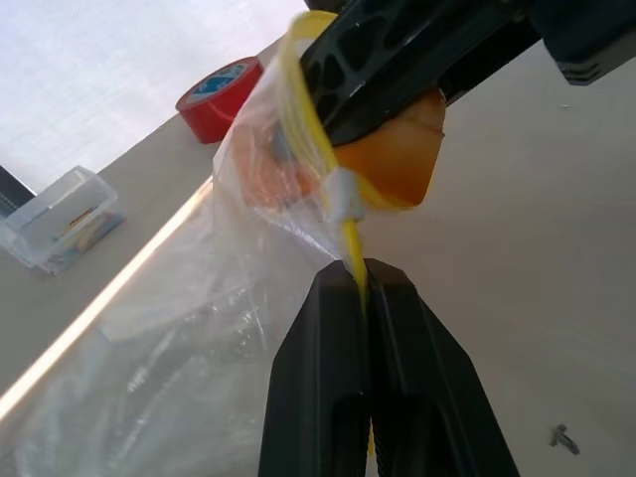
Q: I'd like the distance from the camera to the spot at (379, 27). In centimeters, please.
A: 8.0 centimeters.
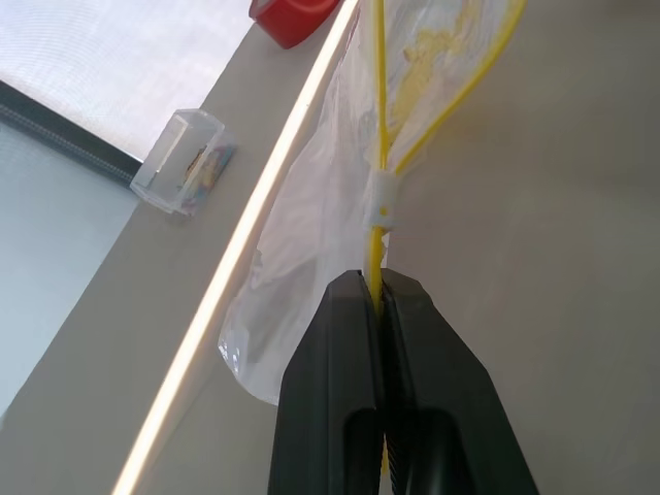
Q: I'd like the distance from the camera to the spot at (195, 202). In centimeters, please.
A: 42.2 centimeters.
